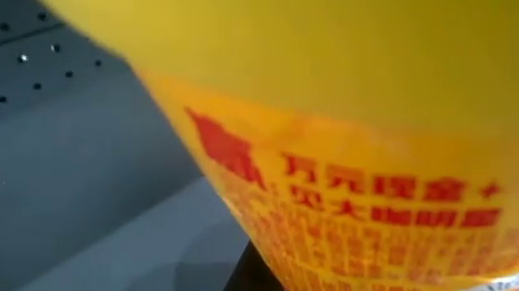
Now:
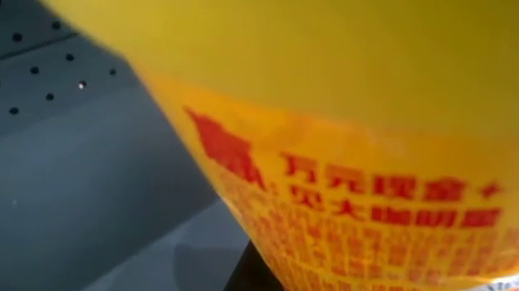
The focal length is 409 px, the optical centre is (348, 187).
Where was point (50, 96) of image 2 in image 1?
[37, 85]
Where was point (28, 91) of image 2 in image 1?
[15, 80]
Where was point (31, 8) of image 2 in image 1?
out of view
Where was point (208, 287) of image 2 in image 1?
[190, 259]
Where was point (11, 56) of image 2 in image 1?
out of view
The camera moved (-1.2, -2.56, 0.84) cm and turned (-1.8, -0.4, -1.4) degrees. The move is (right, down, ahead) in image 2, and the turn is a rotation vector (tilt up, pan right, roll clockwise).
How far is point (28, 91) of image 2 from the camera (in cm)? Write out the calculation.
In image 1: (15, 80)
Lens distortion: too large to triangulate
Estimated depth ≈ 29.1 cm
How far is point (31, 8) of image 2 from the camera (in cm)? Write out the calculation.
In image 1: out of view, so can't triangulate
Estimated depth ≈ 27.2 cm
